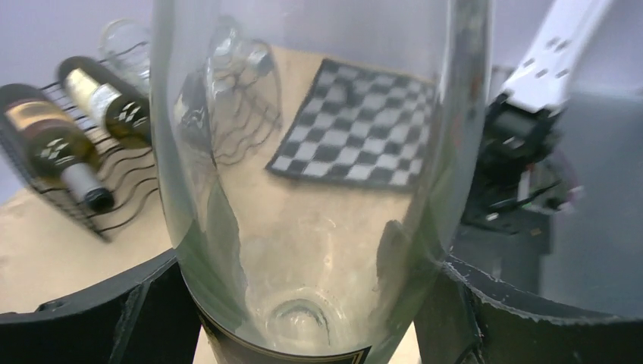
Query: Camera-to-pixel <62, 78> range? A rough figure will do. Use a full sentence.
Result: The depth of pixel <62, 78> is 47cm.
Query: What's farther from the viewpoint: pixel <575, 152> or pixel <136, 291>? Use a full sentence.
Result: Between pixel <136, 291> and pixel <575, 152>, the one that lies farther from the camera is pixel <575, 152>.
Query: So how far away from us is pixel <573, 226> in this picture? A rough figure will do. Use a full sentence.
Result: The distance from the camera to pixel <573, 226> comes out to 43cm.
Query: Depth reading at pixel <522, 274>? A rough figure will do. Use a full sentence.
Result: The distance between the lens and pixel <522, 274> is 40cm.
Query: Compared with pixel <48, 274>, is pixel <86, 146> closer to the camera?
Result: yes
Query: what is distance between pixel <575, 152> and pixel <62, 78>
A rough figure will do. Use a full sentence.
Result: The real-world distance between pixel <575, 152> and pixel <62, 78> is approximately 79cm.
